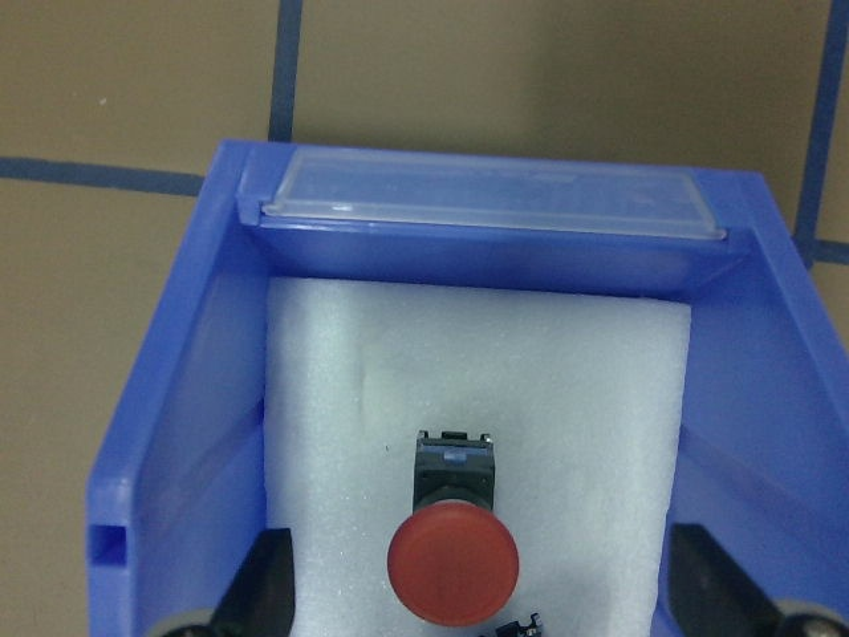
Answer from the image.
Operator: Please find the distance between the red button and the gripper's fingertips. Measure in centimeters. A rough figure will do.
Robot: Right now, the red button is 2 cm from the gripper tips.
